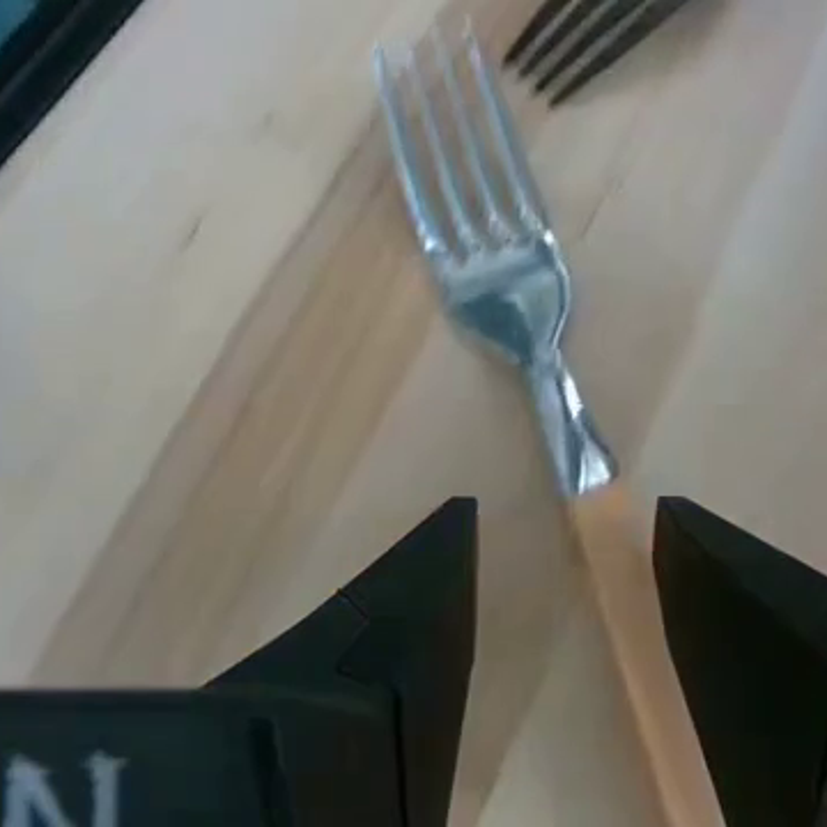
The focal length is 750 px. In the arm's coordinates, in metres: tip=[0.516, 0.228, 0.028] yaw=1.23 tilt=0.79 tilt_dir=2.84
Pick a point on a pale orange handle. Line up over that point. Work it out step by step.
Pale orange handle: pixel (623, 577)
Where the gripper would land: (579, 557)
Offset right in the picture ≈ 0.006 m
Offset up in the picture ≈ -0.003 m
Picture right, in the arm's axes = (cos(yaw), sin(yaw)) = (cos(1.23), sin(1.23)) = (0.334, 0.942)
Picture up, in the arm's axes = (-sin(yaw), cos(yaw)) = (-0.942, 0.334)
Move = offset right · picture right + offset up · picture up = 0.006 · (0.334, 0.942) + (-0.003) · (-0.942, 0.334) = (0.005, 0.005) m
Target = tip + move = (0.516, 0.228) + (0.005, 0.005) = (0.521, 0.233) m
Length of the move = √(0.005² + 0.005²) = 0.007 m
Lined up before moving (within 0.02 m)? 0.007 < 0.02, so yes
